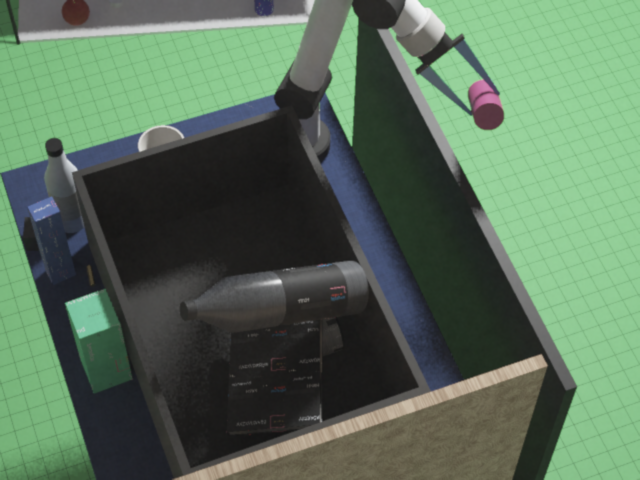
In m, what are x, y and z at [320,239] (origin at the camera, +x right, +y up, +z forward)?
(0.001, 0.001, 2.549)

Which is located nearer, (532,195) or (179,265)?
(179,265)

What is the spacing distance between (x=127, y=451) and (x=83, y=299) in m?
0.27

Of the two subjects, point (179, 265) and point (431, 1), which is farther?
point (431, 1)

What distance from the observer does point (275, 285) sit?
2.22 metres

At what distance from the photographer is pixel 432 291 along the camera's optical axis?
278.3cm

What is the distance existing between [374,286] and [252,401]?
0.28 meters

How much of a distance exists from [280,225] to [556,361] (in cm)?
62.2

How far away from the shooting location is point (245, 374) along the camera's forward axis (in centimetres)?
236.4

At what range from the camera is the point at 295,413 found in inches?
90.83

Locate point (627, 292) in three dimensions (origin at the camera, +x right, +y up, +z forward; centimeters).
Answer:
(74.8, -12.8, 346.3)

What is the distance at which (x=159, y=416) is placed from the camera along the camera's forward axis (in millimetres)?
2214

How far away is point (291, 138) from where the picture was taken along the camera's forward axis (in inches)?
99.12

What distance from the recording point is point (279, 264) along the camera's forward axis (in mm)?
2572

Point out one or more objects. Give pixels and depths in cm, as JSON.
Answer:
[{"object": "bottle", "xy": [62, 186], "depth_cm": 248.7}, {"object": "cylinder", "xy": [485, 106], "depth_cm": 234.8}]

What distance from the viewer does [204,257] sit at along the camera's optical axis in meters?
2.58

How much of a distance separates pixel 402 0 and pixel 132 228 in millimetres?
682

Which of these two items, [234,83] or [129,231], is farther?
[234,83]
